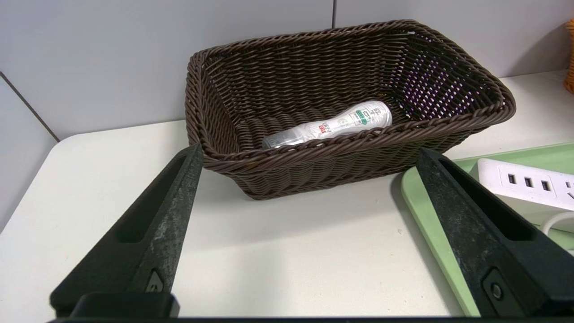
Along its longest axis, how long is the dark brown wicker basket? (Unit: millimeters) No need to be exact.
297

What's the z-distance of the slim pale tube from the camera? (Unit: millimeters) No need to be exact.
316

